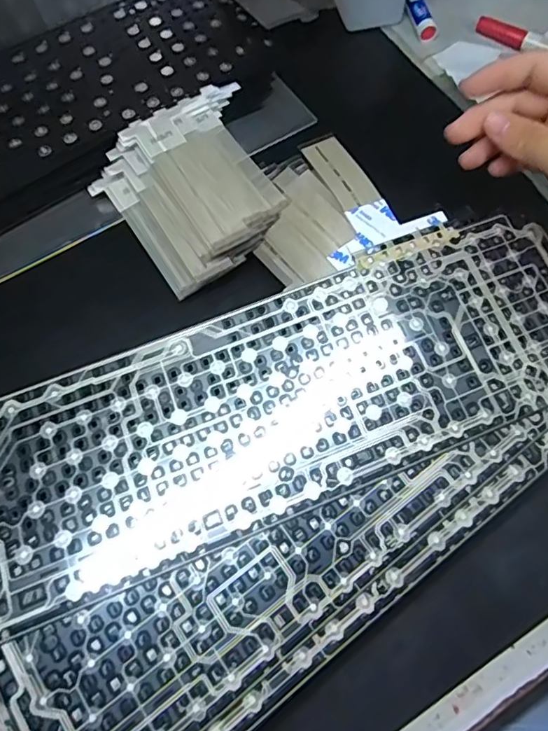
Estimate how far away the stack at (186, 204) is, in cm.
36.1
